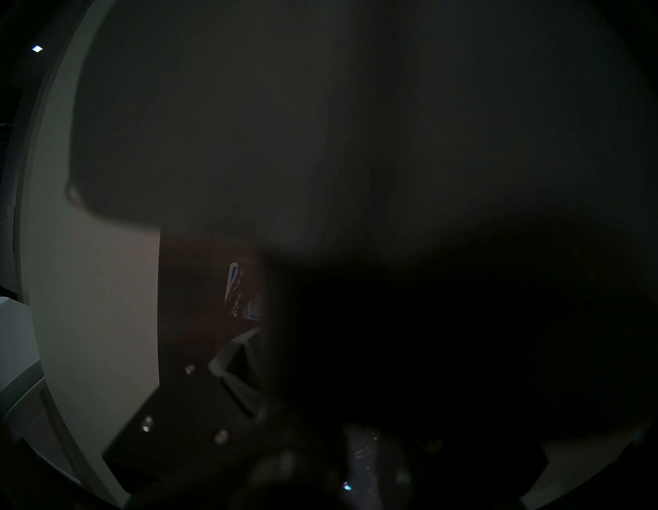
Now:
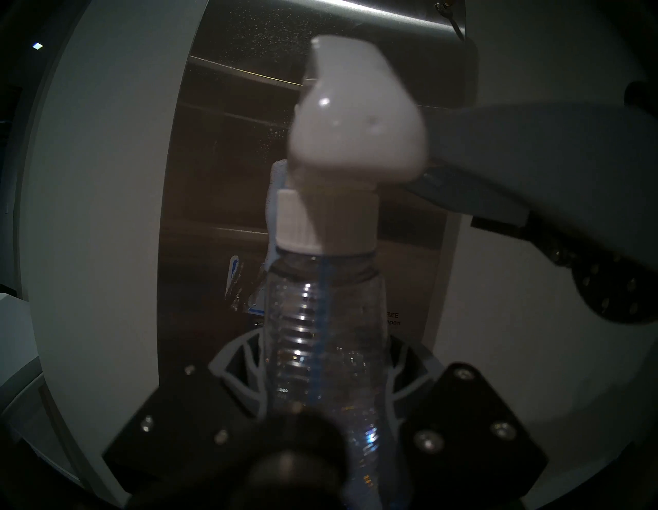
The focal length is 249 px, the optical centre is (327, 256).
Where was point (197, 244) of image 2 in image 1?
[198, 250]
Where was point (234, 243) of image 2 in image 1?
[234, 249]
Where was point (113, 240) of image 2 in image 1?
[115, 244]
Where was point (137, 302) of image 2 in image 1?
[139, 305]
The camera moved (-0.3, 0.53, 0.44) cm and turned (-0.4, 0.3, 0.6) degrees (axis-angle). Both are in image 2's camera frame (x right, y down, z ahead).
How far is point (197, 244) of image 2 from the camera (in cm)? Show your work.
In image 1: (198, 250)
Lens distortion: small
Without the rotation = (198, 250) rotated by (0.4, -0.3, -0.6) degrees = (196, 250)
Disparity in y = 250 - 244 = 6 px, too small to triangulate
Depth ≈ 24.8 cm
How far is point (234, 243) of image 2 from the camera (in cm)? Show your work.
In image 1: (234, 249)
Lens distortion: small
Without the rotation = (234, 249) rotated by (0.4, -0.3, -0.6) degrees = (232, 248)
Disparity in y = 248 - 243 = 5 px, too small to triangulate
Depth ≈ 25.1 cm
